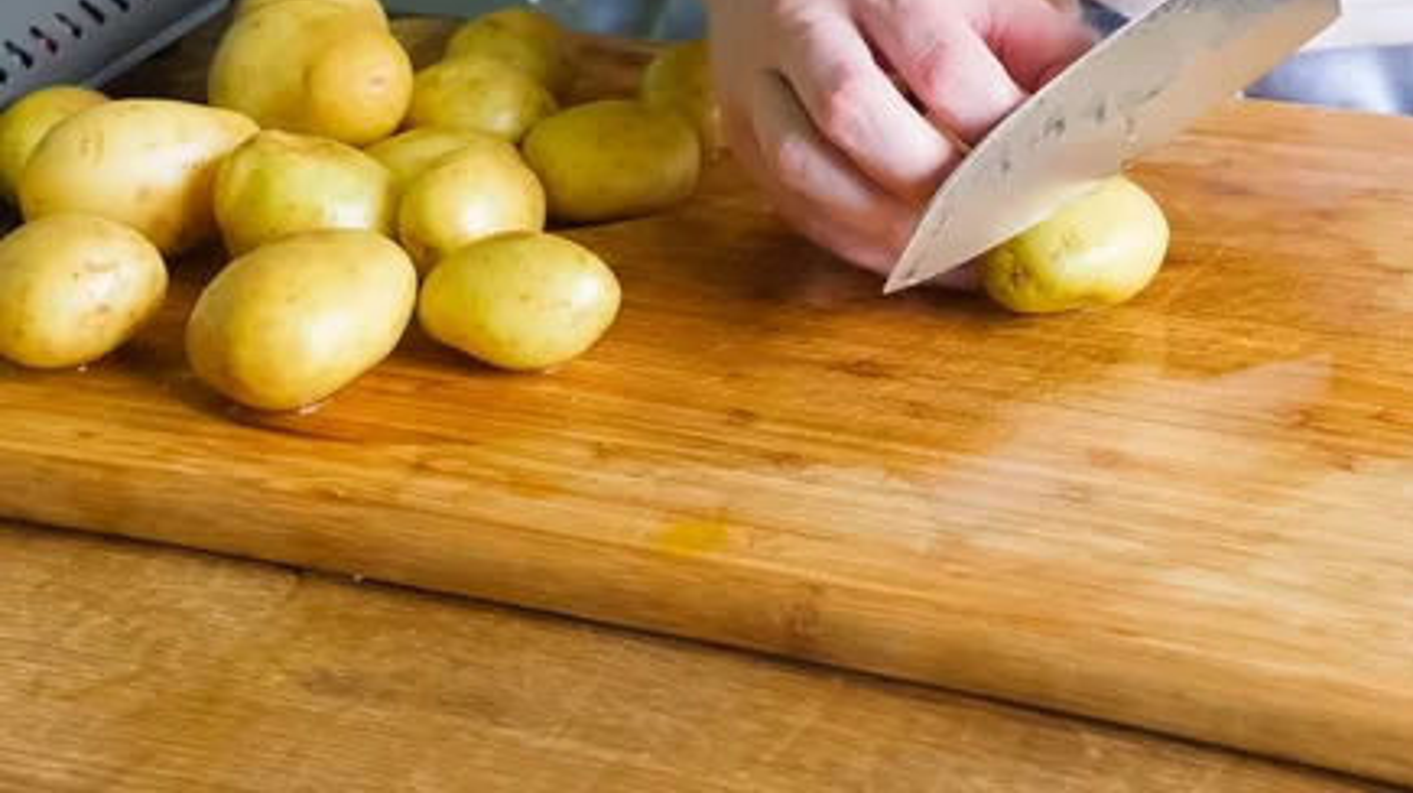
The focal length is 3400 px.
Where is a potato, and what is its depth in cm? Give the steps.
Location: (138, 167)
Edge pixels: (21, 177), (254, 131)
Span in the image = √((254 − 21)² + (177 − 131)²) = 237 px
Actual span ≈ 7.4 cm
Distance from the camera = focal length × actual span ÷ span in the image = 3400 × 7.4 ÷ 237 = 106.2 cm
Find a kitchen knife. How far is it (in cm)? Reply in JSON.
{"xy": [1128, 99], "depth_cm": 99.9}
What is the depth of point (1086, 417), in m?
0.98
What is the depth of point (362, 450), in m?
0.96
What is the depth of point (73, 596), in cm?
93.8
